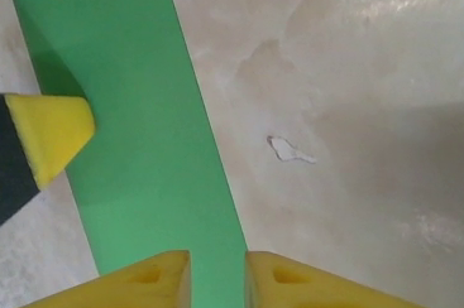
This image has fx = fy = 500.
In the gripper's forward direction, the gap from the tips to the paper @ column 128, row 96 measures 11 centimetres.
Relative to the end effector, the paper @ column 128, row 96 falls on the left.
